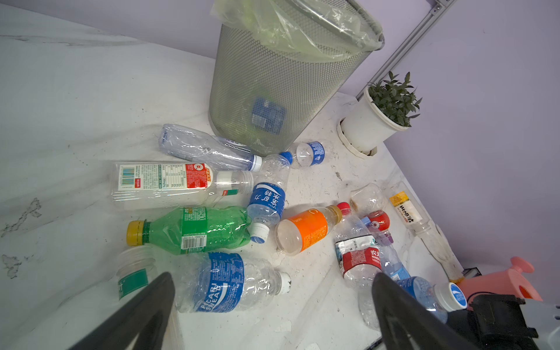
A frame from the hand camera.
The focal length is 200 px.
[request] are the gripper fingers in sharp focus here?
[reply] no, they're blurry
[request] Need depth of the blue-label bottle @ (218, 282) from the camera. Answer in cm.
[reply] approximately 24.4 cm
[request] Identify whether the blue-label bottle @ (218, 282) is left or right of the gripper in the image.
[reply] left
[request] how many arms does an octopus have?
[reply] eight
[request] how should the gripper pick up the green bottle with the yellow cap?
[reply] Grip it gently around the middle of the body so the thin plastic doesn't crush.
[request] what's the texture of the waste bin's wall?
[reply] fine metal mesh
